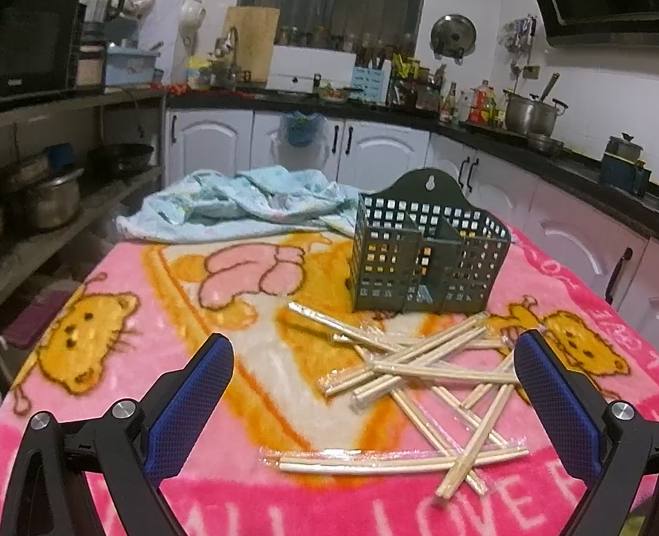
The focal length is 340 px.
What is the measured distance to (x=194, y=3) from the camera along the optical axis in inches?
53.44

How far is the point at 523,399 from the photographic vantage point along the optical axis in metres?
0.282

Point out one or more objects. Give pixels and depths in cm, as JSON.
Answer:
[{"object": "crumpled cloth", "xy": [241, 205], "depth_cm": 57.0}]

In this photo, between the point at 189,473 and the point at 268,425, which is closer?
the point at 189,473

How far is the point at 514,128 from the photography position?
115.5cm

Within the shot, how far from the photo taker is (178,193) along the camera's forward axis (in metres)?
0.611

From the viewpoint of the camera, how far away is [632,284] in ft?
1.522

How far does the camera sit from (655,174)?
0.751 meters

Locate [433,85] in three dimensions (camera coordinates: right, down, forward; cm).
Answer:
(58.6, -106.6, 174.2)

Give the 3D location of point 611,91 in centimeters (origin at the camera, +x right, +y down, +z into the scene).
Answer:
(112.3, -70.3, 89.8)

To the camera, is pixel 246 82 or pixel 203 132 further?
pixel 246 82

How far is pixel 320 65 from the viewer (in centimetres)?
177.4

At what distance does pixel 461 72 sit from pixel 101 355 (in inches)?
88.75

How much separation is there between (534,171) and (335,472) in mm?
861

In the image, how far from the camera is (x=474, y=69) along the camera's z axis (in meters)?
1.778

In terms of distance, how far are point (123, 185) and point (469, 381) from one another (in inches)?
51.40

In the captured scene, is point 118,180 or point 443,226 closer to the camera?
point 443,226

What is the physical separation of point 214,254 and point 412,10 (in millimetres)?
2085
